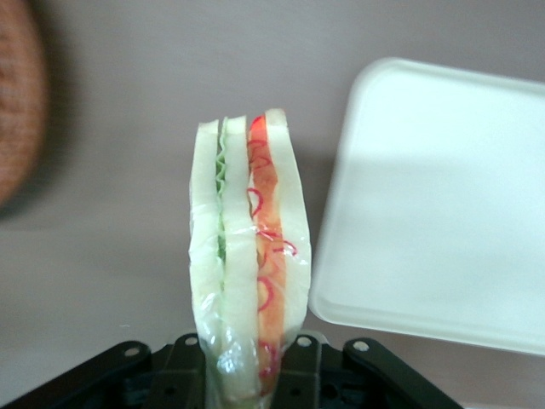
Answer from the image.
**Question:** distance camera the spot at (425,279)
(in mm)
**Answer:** 350 mm

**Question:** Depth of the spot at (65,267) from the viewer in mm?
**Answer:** 360 mm

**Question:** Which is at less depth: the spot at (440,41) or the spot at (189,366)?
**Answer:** the spot at (189,366)

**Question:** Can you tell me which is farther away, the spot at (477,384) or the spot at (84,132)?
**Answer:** the spot at (477,384)

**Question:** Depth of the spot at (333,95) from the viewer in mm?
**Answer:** 294 mm

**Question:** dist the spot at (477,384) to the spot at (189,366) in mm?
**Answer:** 437 mm

